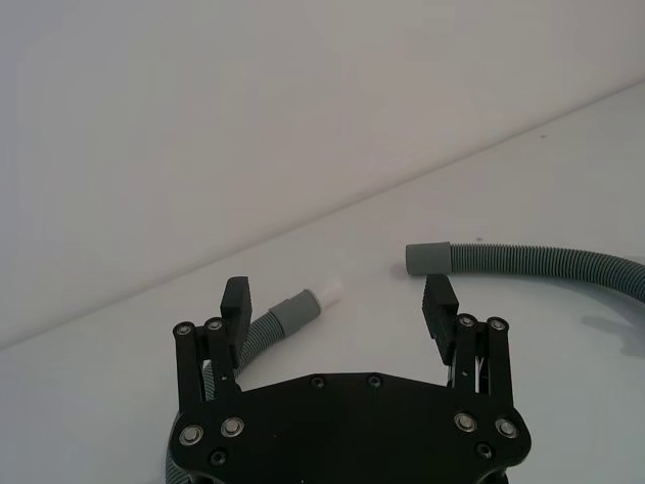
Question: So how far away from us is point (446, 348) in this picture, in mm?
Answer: about 153 mm

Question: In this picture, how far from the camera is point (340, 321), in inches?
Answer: about 13.1 in

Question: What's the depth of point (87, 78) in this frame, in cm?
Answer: about 32.2 cm

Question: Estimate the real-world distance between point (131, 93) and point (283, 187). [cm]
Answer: about 17.2 cm

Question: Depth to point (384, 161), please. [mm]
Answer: about 486 mm

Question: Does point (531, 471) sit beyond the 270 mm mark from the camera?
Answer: no

